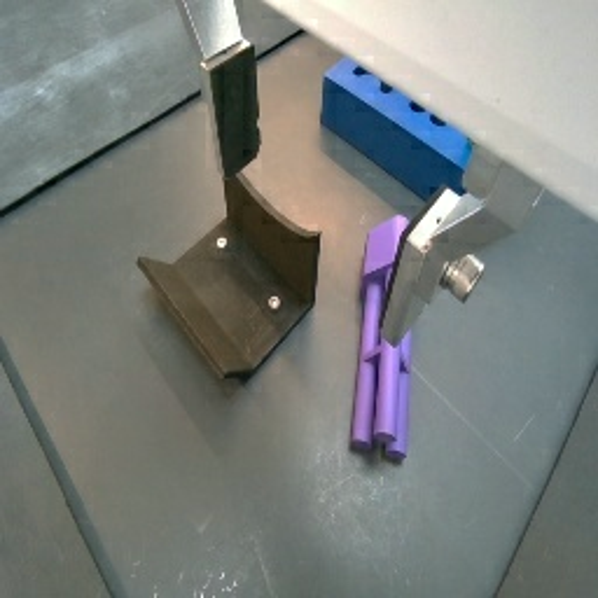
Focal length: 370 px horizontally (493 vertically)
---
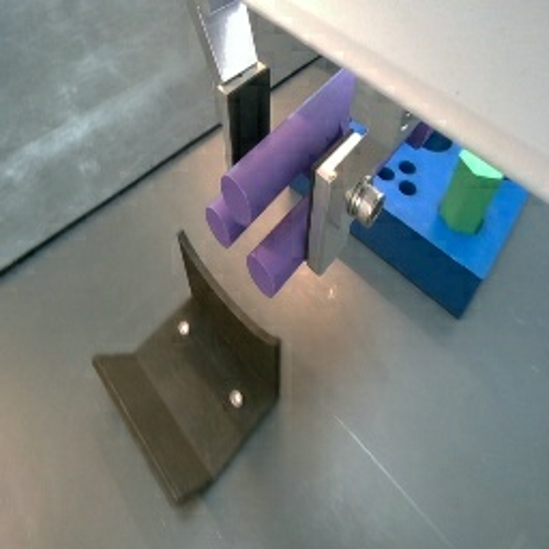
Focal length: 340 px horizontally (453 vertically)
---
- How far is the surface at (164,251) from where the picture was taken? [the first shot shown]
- The surface at (164,251) appears at a camera distance of 0.369 m.
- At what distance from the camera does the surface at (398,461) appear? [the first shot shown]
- The camera sees the surface at (398,461) at a depth of 0.281 m.
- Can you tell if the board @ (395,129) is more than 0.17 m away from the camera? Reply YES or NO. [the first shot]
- YES
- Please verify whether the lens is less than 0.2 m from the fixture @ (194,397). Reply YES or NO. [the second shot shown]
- NO
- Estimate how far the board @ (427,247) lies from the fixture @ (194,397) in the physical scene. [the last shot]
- The distance separating the fixture @ (194,397) and the board @ (427,247) is roughly 0.243 m.
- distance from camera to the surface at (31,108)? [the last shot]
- The camera sees the surface at (31,108) at a depth of 0.382 m.
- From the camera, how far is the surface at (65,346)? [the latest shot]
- Looking through the camera, the surface at (65,346) is about 0.326 m away.
